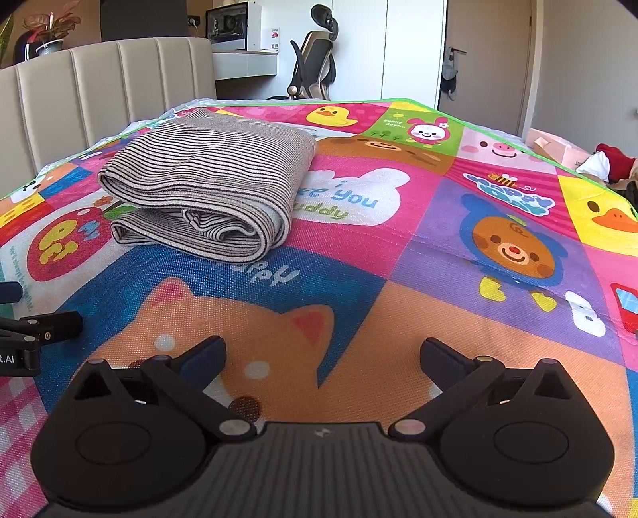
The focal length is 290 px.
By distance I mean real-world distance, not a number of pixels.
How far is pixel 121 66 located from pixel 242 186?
90.0 cm

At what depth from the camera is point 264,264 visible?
0.645 feet

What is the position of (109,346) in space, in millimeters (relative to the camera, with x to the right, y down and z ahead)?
(-126, 46, 138)

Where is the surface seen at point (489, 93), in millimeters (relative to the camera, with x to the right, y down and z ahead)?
(1393, -1472, 1869)

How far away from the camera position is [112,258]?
7.79 inches

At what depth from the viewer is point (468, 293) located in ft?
0.57

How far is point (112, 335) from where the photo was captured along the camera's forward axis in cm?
14.5

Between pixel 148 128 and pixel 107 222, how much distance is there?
48.6 centimetres

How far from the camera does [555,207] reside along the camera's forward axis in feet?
1.03

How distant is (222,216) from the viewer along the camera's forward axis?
0.19 metres

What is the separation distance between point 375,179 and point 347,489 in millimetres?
293

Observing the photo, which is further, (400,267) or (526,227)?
(526,227)

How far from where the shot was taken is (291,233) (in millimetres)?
223

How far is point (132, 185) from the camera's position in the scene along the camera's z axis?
0.19 meters

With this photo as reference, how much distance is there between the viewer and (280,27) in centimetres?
157.0

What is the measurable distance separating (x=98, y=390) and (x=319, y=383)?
9.4 cm

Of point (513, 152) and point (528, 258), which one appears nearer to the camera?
point (528, 258)

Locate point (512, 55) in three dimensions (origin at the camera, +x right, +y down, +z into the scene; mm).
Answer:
(1587, -1793, 1604)

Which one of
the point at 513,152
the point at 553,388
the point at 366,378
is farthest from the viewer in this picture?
the point at 513,152

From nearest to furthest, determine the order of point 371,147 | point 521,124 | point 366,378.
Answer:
1. point 366,378
2. point 371,147
3. point 521,124

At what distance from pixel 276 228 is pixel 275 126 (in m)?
0.16

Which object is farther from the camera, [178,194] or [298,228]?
[298,228]

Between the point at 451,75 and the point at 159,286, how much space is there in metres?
2.48
